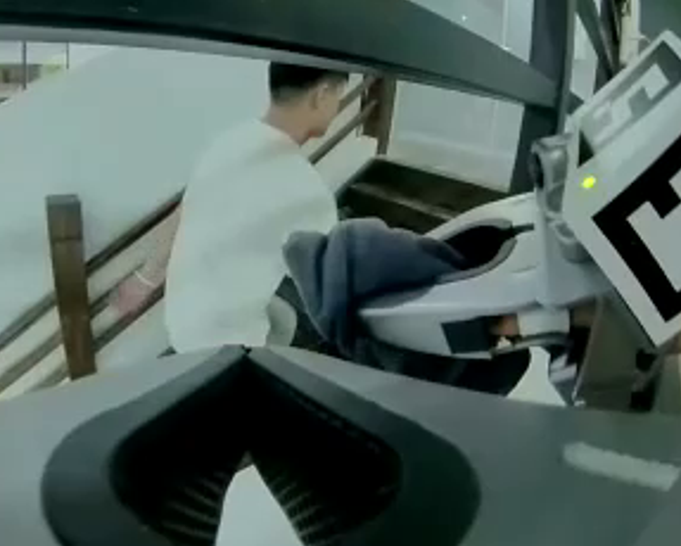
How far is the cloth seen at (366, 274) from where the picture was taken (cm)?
20.0 centimeters
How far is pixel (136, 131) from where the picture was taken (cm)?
127.5 centimeters
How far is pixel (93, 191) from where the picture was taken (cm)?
125.2 centimeters
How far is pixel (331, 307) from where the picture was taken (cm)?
20.4 centimeters
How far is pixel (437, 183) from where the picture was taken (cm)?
207.2 centimeters
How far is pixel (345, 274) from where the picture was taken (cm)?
20.2 centimeters
